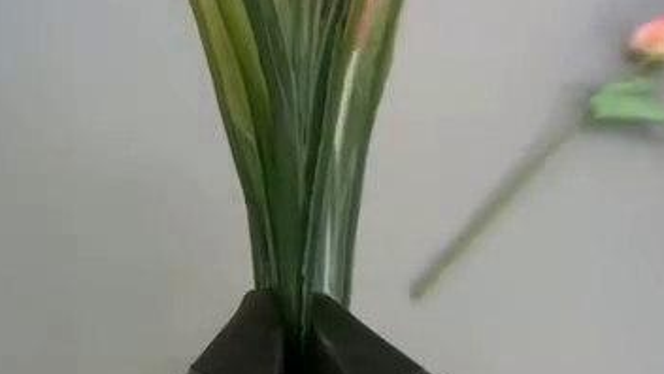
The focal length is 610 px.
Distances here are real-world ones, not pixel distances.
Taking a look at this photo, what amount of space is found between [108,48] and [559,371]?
0.246 metres

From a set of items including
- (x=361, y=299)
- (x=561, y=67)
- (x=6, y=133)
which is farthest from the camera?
(x=561, y=67)

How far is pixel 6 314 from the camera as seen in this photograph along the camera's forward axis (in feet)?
0.593

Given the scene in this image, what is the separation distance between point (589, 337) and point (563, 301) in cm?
2.1

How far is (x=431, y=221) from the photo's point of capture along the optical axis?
295 millimetres

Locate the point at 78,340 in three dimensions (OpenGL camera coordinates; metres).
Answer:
(-0.083, -0.051, -0.189)

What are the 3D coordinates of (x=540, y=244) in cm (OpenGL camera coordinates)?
(10.3, -2.9, -32.6)

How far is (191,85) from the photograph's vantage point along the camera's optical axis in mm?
261

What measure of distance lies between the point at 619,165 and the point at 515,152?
85 millimetres

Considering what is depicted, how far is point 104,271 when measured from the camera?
0.670 ft

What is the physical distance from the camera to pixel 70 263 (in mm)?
199

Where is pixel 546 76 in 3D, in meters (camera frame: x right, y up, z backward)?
(0.127, 0.066, -0.400)

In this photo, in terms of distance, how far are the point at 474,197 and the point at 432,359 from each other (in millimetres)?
92

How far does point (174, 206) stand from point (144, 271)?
0.097 feet

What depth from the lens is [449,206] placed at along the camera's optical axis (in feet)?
1.001

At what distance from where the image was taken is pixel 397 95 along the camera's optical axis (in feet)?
1.062

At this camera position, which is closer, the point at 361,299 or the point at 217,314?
the point at 217,314

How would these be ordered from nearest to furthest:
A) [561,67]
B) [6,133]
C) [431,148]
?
[6,133] → [431,148] → [561,67]

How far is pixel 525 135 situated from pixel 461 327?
0.441 ft

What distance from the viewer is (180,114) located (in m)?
0.251

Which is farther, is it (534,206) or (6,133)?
(534,206)

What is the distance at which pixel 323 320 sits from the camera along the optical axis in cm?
9.2
